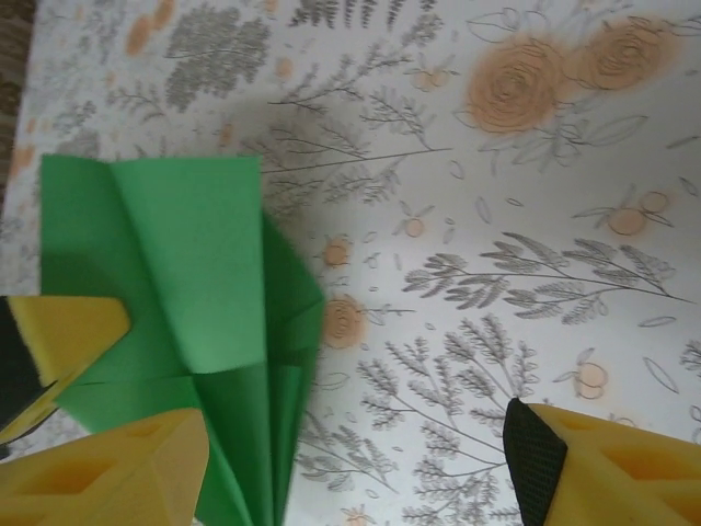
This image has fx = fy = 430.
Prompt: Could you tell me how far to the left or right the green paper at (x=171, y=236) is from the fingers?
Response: 3.2 inches left

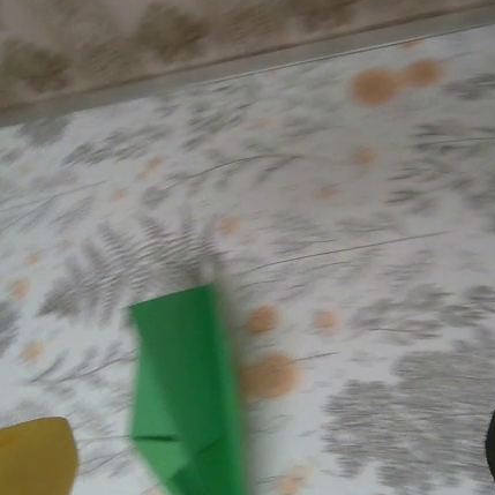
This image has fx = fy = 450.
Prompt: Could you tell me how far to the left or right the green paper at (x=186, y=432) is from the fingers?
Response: 2.2 inches left

